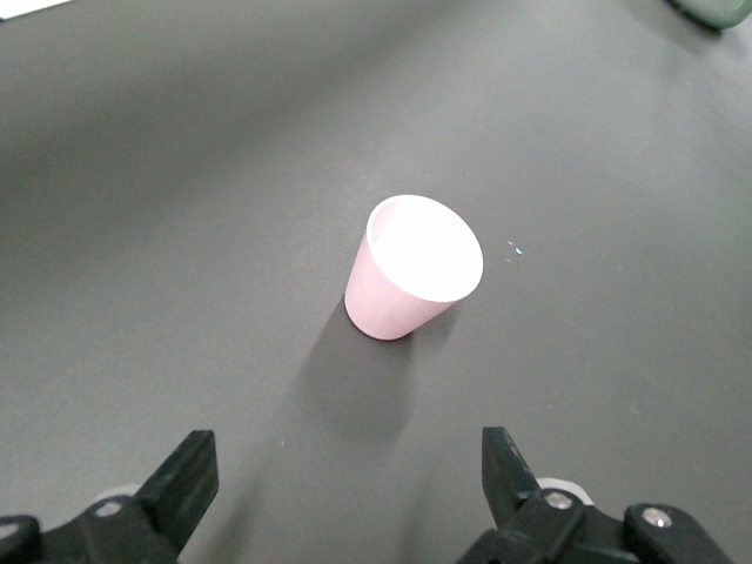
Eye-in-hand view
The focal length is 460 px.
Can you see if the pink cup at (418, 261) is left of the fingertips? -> no
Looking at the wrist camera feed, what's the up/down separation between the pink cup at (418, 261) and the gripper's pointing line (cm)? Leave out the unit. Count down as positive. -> -6.7
